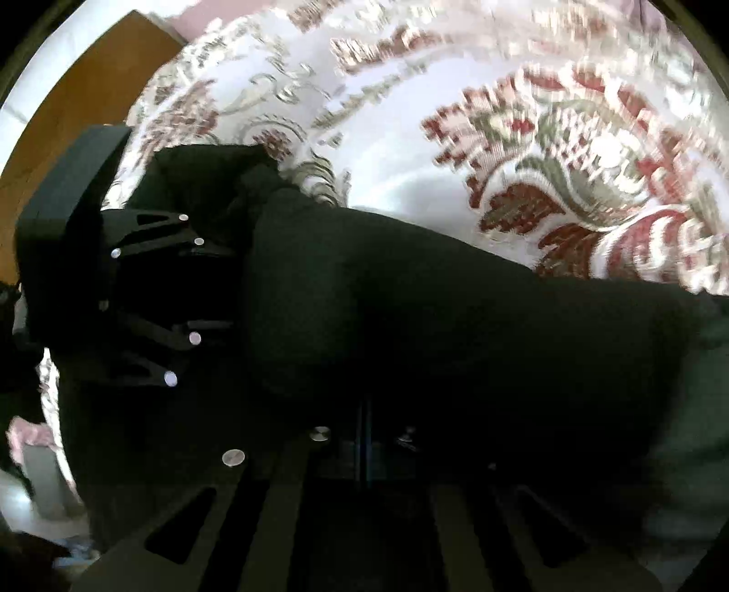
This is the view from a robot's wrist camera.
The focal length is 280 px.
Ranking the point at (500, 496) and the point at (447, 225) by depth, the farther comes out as the point at (447, 225).
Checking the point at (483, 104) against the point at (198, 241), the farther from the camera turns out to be the point at (198, 241).
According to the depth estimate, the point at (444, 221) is 11.5 centimetres from the camera.
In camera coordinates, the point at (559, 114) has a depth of 8.7 centimetres.
